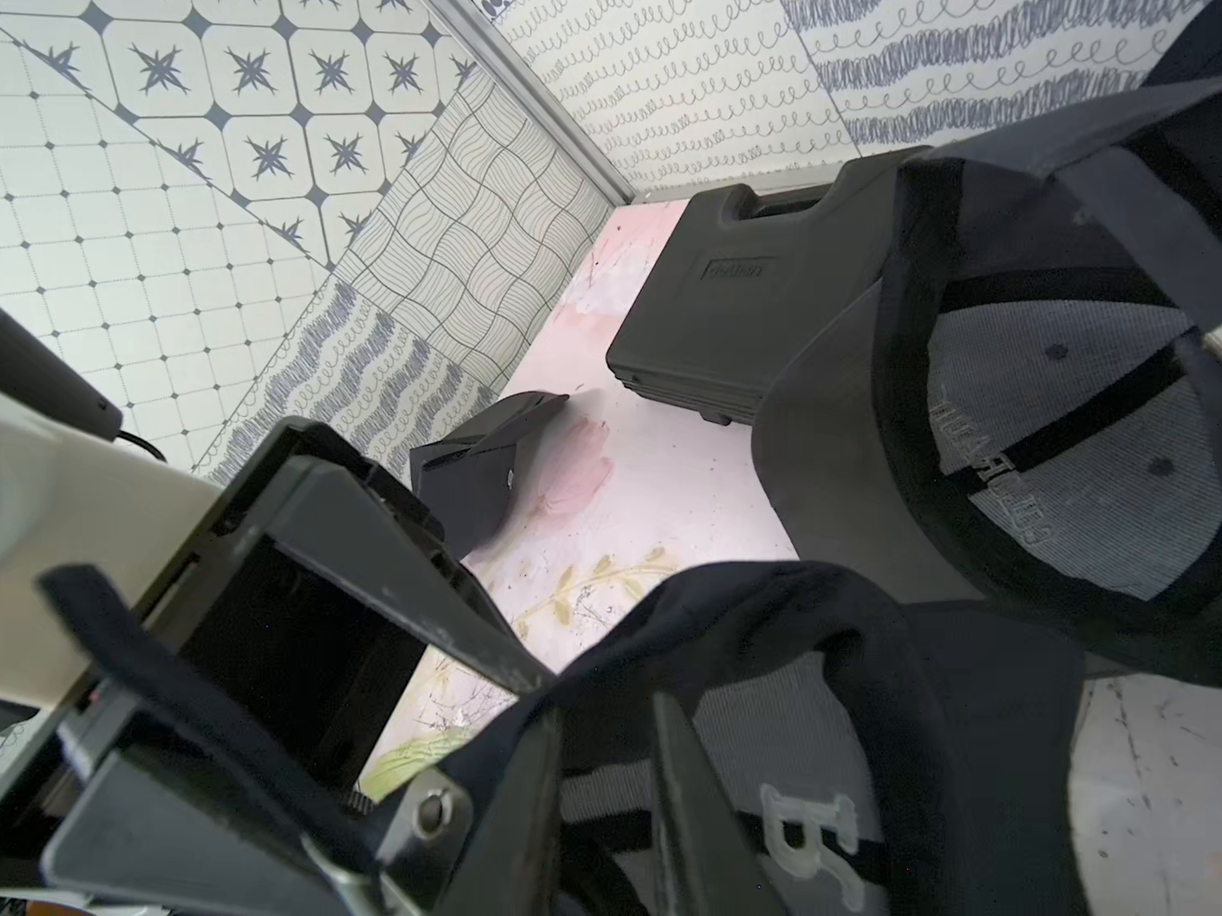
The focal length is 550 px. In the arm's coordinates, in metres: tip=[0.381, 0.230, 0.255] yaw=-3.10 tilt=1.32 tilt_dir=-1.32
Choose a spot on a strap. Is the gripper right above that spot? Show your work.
Strap: at (1113, 193)
Going straight down, the gripper lands at: (601, 728)
Error right in the image ≈ 0.141 m
Error up in the image ≈ 0.135 m
Image right, in the arm's axes = (cos(yaw), sin(yaw)) = (cos(-3.10), sin(-3.10)) = (-0.999, -0.042)
Image up, in the arm's axes = (-sin(yaw), cos(yaw)) = (0.042, -0.999)
Move = error right × image right + error up × image up = 0.141 × (-0.999, -0.042) + 0.135 × (0.042, -0.999) = (-0.135, -0.141) m
Target = tip + move = (0.381, 0.230) + (-0.135, -0.141) = (0.246, 0.089) m
Length of the move = √((-0.135)² + (-0.141)²) = 0.195 m
Lined up (within 0.02 m)? 0.195 ≥ 0.02, so no
